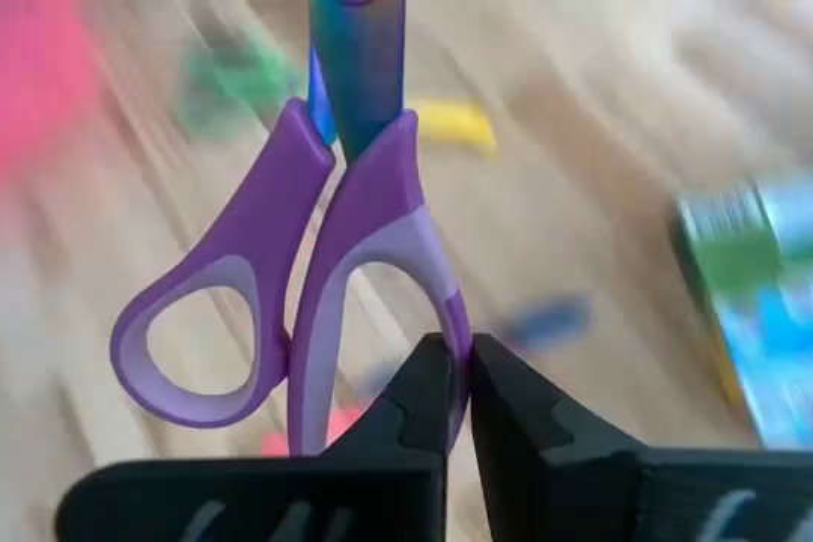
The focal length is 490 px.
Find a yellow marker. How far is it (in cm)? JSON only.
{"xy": [455, 122], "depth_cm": 31.9}
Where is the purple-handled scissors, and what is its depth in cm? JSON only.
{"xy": [378, 228], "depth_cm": 9.4}
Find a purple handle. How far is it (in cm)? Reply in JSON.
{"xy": [241, 258], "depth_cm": 10.2}
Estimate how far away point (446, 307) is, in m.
0.10
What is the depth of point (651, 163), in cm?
27.8
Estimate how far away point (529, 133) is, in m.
0.30
